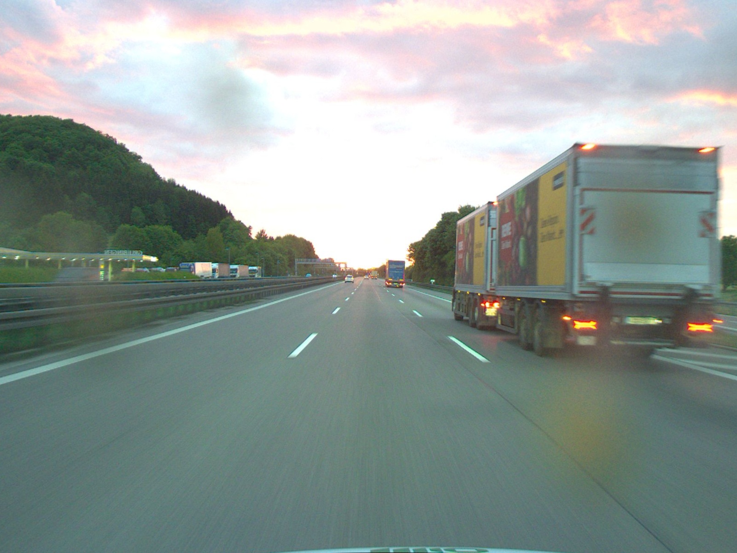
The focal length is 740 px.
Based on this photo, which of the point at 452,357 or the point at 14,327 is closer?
the point at 14,327

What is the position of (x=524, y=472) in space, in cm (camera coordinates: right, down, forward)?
(128, 153, 608)

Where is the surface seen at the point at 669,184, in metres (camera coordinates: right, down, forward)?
(4.81, -1.40, 11.72)

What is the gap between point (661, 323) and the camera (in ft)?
39.2

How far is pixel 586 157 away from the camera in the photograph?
1223 cm

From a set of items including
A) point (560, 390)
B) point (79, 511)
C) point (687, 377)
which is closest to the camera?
point (79, 511)

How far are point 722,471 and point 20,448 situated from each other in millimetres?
6218

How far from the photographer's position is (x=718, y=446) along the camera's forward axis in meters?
7.12

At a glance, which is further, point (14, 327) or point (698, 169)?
point (14, 327)

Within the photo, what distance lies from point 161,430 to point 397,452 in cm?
254

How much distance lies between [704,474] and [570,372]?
23.6ft

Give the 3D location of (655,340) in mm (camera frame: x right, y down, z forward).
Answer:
(5098, 1085, 13083)

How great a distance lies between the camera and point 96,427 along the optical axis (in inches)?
306

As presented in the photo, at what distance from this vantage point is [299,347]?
17121mm

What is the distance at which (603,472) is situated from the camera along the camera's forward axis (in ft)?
19.9

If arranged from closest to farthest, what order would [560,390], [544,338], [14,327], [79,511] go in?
[79,511]
[560,390]
[14,327]
[544,338]

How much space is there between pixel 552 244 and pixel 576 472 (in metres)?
8.54

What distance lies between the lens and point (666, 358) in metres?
14.3

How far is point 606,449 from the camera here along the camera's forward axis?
22.8 ft

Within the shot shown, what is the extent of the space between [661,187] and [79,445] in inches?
364

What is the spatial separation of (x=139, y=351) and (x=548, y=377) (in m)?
8.43

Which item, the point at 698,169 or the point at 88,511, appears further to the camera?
the point at 698,169

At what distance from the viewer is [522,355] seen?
16.1m
